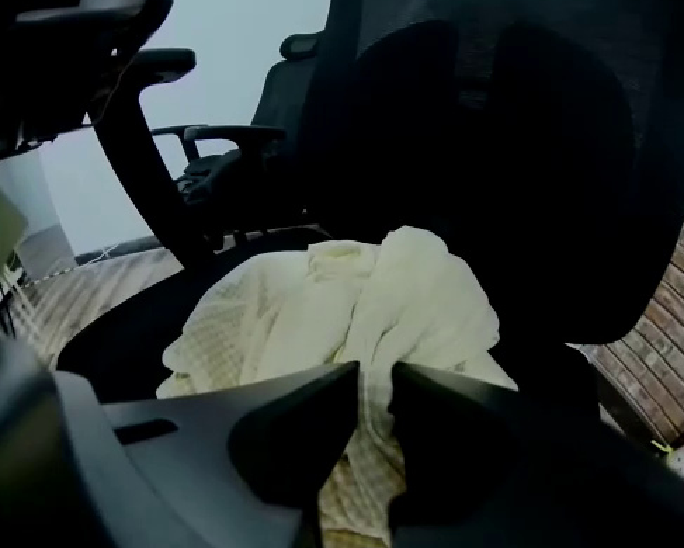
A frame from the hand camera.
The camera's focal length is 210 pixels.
Operator: Estimate the distance between the camera and the point at (231, 97). Measure in m. Roughly is fine.
Robot: 0.82
Operator: Is it the case that the point at (462, 101) is closer to the camera than the point at (309, 96)? Yes or no?
Robot: Yes
Operator: Please tell me the depth of the point at (224, 162) as seen from the camera. Measure in m. Roughly is fine.
Robot: 0.48
Operator: what is distance between the point at (231, 97) and the point at (309, 96)
Measure in m. Roughly is fine.
Robot: 0.99
Operator: Looking at this photo, what's the depth of the point at (239, 83)? Measure in m. Roughly is fine.
Robot: 0.80
Operator: Seen from the camera, which is farther off, the point at (216, 131) or the point at (472, 100)?
Robot: point at (216, 131)
